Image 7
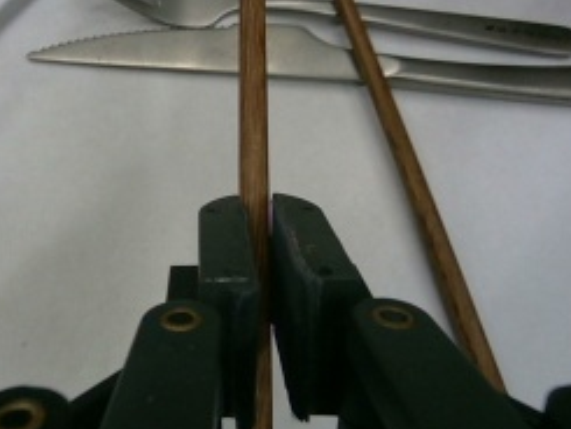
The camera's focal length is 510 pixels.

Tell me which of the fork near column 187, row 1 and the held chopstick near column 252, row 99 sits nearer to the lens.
The held chopstick
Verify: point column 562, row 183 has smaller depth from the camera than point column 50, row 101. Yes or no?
No
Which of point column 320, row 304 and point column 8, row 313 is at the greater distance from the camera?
Point column 8, row 313
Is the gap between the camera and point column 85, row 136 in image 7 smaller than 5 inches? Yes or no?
No
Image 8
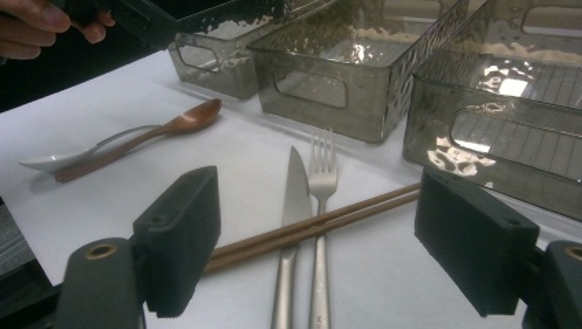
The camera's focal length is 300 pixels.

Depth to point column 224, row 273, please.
8 inches
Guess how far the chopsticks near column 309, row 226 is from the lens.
8 inches
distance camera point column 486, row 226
3 inches
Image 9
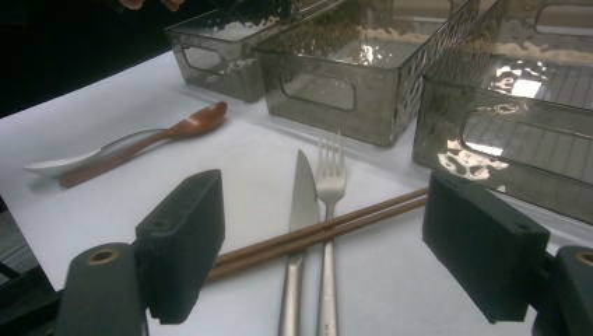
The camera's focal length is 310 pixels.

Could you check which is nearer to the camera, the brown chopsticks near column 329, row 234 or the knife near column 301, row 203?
The brown chopsticks
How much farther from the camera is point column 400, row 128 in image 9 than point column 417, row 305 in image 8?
4 inches
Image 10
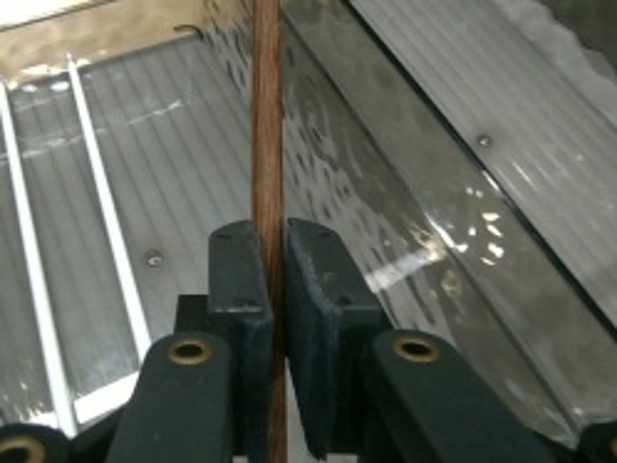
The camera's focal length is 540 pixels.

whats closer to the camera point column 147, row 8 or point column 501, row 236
Point column 501, row 236
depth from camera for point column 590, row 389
7 inches
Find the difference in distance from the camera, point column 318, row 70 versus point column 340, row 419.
5 inches
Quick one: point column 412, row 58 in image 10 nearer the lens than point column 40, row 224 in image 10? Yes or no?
No
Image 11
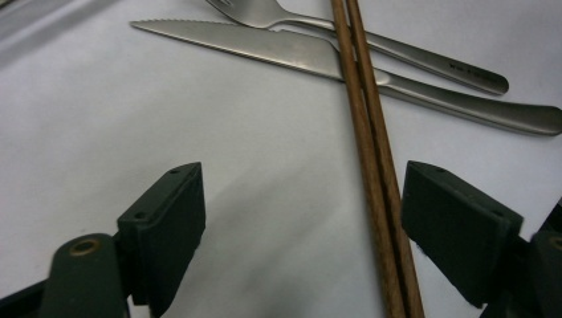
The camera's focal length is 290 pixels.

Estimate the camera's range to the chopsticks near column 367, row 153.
5 inches
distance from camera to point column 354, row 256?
5 inches
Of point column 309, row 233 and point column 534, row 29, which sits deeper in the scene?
Point column 534, row 29
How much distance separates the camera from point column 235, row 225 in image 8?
9 inches
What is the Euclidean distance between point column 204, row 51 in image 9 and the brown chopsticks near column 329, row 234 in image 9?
11 inches
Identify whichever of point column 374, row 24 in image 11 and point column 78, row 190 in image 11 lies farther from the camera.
Point column 374, row 24 in image 11
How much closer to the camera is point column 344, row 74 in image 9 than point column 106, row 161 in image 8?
2 inches
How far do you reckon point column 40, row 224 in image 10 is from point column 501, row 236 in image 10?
7 inches
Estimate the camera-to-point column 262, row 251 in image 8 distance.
8 inches
